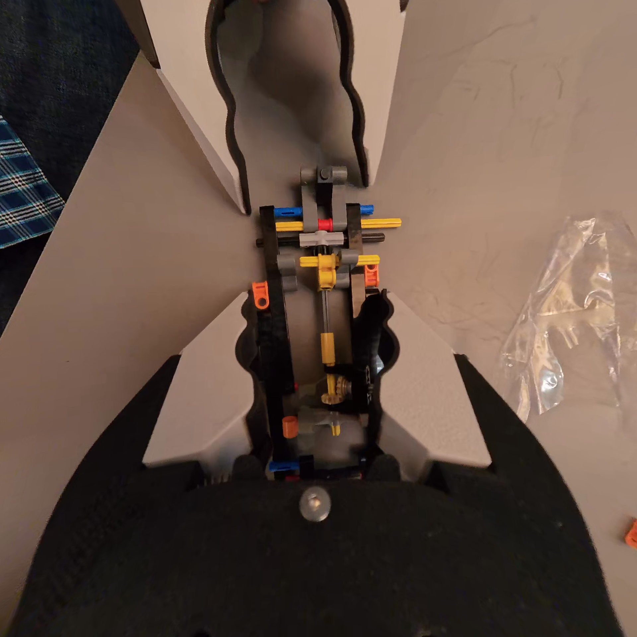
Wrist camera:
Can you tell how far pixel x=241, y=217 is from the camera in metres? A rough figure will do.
0.16
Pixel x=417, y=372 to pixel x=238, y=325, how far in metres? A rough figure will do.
0.07
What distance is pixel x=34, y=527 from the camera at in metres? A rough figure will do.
0.15
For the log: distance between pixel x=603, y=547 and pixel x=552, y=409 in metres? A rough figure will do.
0.08
